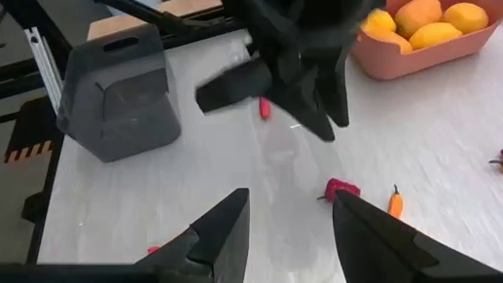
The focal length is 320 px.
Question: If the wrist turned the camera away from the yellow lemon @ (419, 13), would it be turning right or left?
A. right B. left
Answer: B. left

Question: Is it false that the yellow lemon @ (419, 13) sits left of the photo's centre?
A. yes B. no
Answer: A. yes

